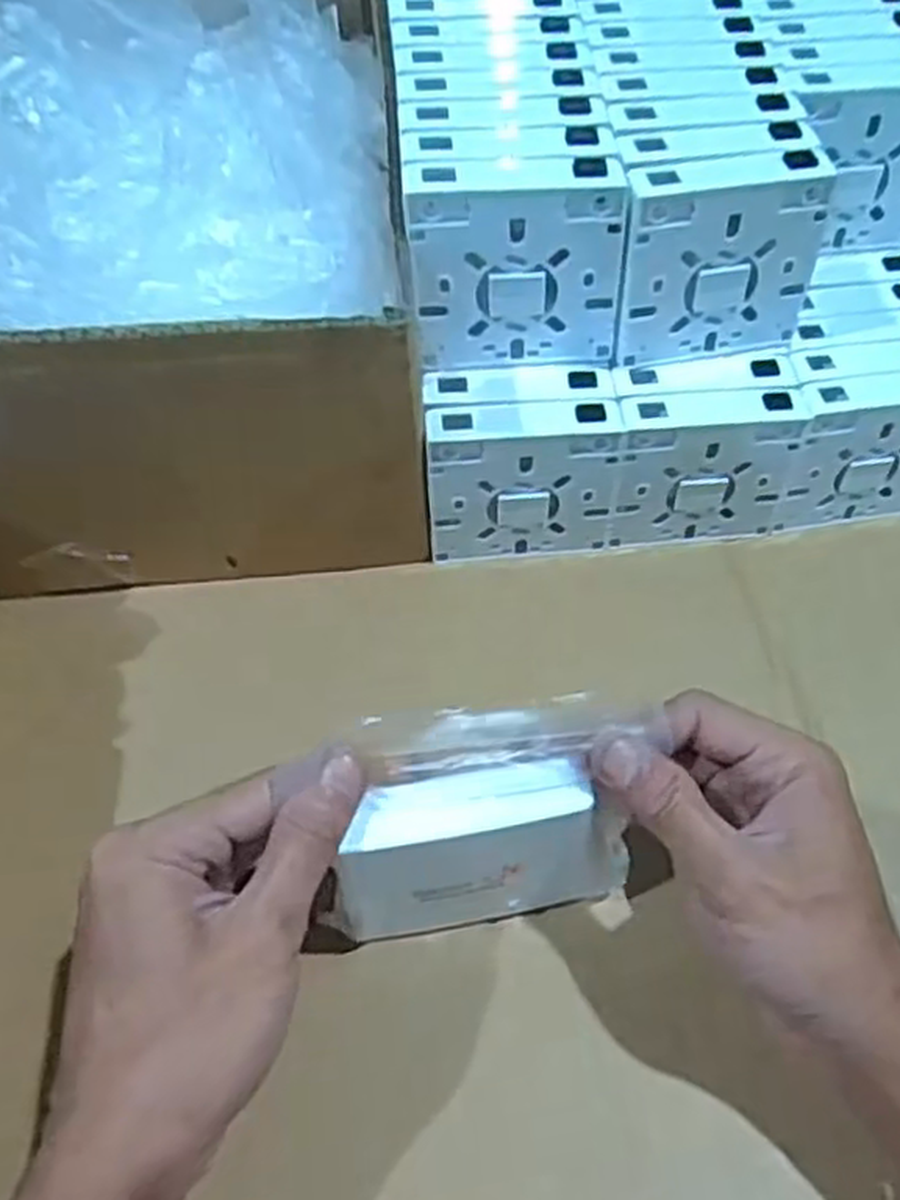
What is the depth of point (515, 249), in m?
0.401
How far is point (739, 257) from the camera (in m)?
0.412
